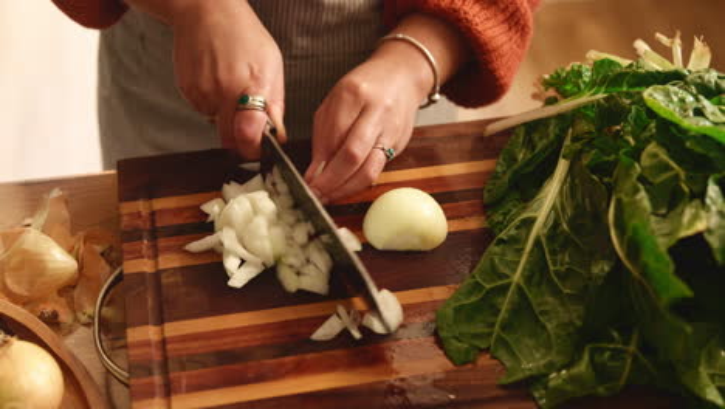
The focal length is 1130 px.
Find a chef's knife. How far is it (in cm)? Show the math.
Position in the image: (321, 223)
Endpoints: (264, 134), (391, 327)
Span in the image = sqrt((391 - 264)^2 + (327 - 134)^2) = 231 px
Physical span ≈ 20.3 cm
Depth = focal length * physical span / span in the image = 1130 * 20.3 / 231 = 99.3 cm
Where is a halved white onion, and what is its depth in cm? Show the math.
Position in the image: (405, 220)
Endpoints: (363, 222), (446, 222)
Span in the image = 446 - 363 = 83 px
Physical span ≈ 7.7 cm
Depth = focal length * physical span / span in the image = 1130 * 7.7 / 83 = 104.8 cm
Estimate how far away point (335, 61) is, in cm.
114.9
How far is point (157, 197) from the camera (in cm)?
109.1
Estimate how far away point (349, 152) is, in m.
1.046
